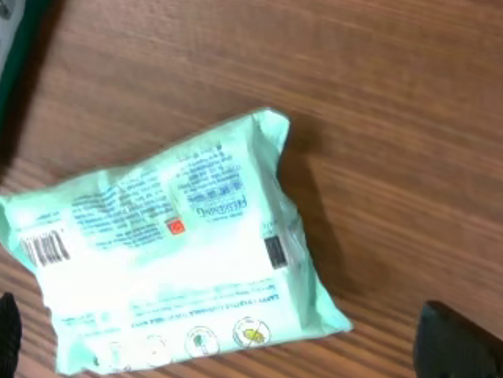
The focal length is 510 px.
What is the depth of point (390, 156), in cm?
17.5
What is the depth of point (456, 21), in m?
0.162
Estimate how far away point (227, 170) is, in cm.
16.7
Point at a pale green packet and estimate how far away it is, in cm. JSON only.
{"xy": [161, 243], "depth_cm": 17.9}
